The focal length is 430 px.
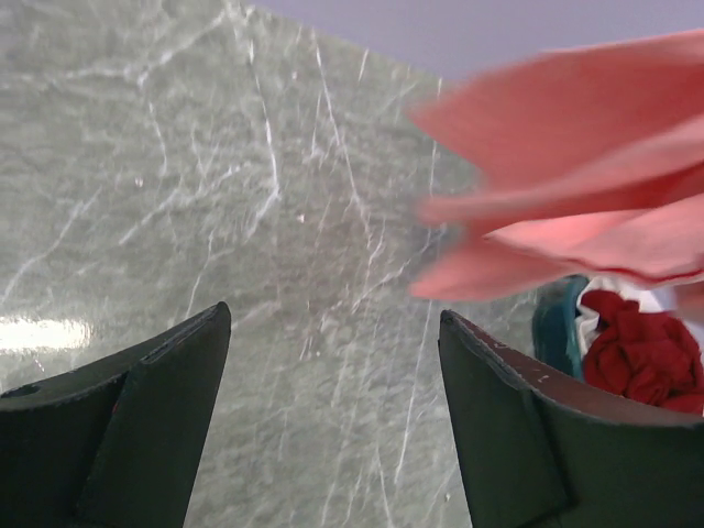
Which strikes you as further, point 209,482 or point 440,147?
point 440,147

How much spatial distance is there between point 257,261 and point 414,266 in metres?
0.221

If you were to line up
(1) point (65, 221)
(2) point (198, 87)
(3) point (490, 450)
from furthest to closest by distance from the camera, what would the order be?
1. (2) point (198, 87)
2. (1) point (65, 221)
3. (3) point (490, 450)

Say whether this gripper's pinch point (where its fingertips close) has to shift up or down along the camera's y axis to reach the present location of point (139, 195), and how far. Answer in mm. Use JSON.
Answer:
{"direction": "up", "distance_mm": 88}

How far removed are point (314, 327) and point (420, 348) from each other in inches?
6.13

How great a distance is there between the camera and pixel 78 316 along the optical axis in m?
0.369

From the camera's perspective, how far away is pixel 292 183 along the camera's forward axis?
1.701ft

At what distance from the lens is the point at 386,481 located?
485 mm

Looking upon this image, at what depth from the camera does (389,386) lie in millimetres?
519

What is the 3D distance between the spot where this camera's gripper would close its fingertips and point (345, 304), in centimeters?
36.7

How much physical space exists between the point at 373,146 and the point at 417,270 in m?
0.183

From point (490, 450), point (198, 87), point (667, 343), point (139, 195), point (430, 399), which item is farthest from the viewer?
point (667, 343)

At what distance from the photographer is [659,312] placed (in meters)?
0.603

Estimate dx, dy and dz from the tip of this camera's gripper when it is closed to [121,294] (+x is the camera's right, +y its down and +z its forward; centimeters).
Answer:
(-20.4, 0.7, 24.2)

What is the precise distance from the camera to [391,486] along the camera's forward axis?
1.598 feet

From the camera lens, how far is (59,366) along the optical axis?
1.160ft

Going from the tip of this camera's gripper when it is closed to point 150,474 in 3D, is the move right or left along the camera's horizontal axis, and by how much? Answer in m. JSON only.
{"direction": "left", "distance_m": 0.038}

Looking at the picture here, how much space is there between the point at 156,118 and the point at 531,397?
0.477m

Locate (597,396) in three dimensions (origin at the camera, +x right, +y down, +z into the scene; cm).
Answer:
(4.7, 2.5, 8.1)

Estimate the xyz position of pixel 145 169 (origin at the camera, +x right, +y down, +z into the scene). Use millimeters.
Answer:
(-206, -97, 431)

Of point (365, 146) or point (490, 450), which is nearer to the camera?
point (490, 450)

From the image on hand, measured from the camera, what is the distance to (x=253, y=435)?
16.61 inches

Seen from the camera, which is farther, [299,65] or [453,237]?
[453,237]

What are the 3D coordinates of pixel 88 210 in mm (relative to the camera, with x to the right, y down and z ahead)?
(-242, -52, 394)

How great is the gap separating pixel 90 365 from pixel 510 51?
0.763m

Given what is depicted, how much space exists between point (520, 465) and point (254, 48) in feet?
1.887

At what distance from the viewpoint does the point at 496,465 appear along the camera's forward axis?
0.092 m
